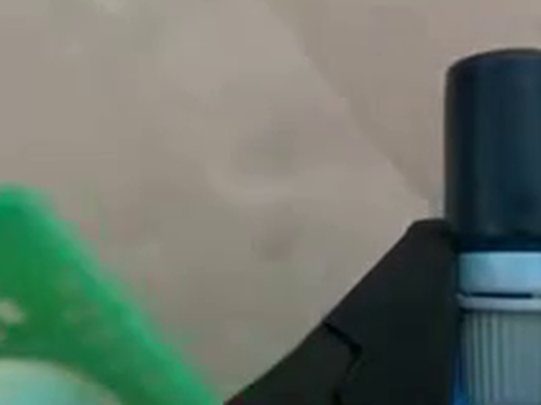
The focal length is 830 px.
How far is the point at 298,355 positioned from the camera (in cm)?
7.2

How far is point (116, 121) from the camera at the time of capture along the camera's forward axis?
24.7cm

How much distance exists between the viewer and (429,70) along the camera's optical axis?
255 mm

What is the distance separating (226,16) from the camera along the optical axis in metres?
0.259

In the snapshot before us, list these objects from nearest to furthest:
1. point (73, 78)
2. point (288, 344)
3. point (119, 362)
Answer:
1. point (119, 362)
2. point (288, 344)
3. point (73, 78)

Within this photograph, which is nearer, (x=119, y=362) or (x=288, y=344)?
(x=119, y=362)

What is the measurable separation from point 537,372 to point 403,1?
0.629ft

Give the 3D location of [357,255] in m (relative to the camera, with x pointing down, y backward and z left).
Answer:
(0.015, -0.236, -0.025)

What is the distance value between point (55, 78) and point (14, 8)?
0.026 m

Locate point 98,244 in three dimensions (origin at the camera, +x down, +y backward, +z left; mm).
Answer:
(11, -236, 44)

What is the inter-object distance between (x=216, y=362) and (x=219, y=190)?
0.047 metres

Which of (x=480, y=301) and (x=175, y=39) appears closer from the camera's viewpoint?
(x=480, y=301)

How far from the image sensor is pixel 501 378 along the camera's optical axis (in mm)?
92

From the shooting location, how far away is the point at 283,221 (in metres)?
0.239

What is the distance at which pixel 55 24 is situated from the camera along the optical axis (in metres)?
0.256

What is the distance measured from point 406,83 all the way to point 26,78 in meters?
0.110

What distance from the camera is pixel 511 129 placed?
94mm

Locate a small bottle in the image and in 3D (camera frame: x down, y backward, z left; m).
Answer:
[516, 216], at (0.002, -0.093, -0.028)
